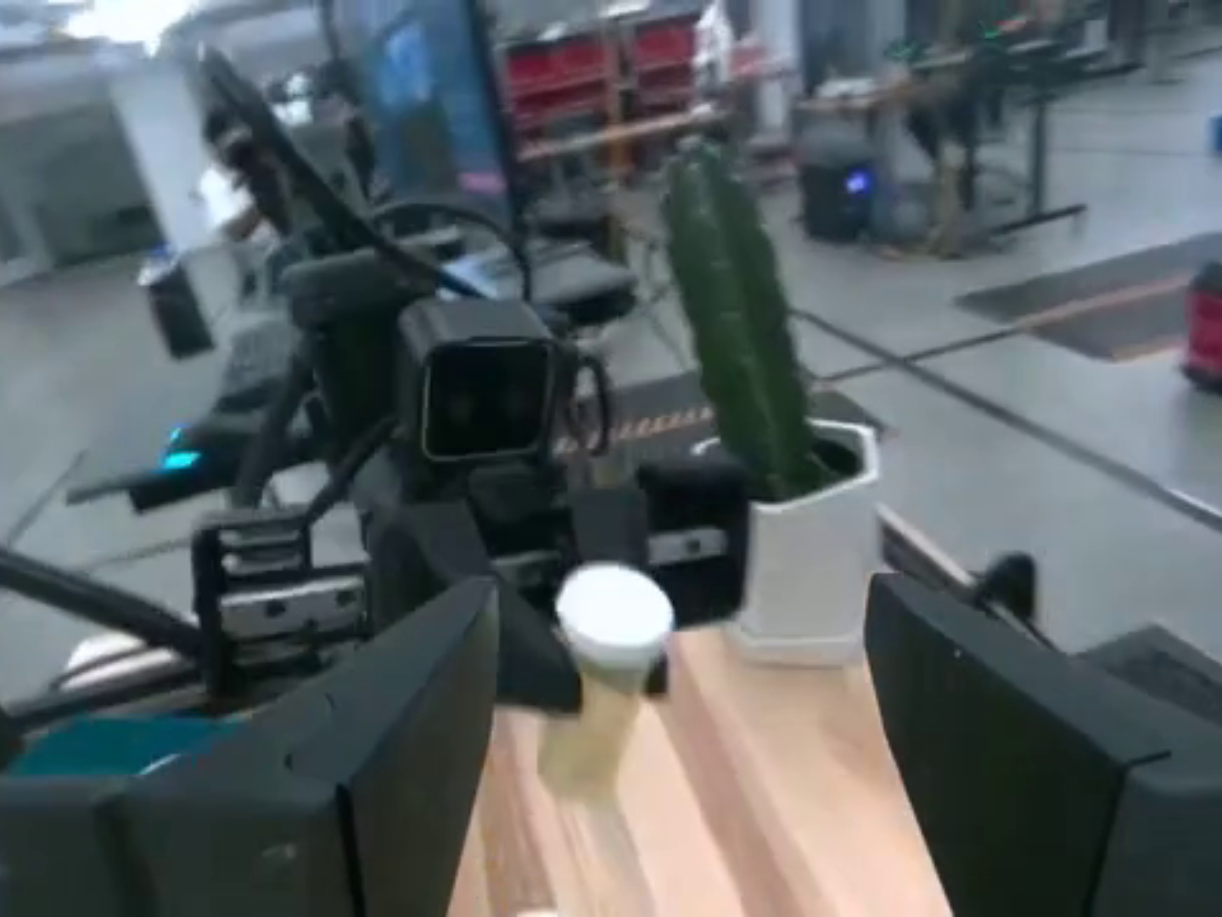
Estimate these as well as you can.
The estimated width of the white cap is 2.7 centimetres.
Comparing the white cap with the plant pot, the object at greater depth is the plant pot.
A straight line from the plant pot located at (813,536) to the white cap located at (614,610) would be 38.0 centimetres long.
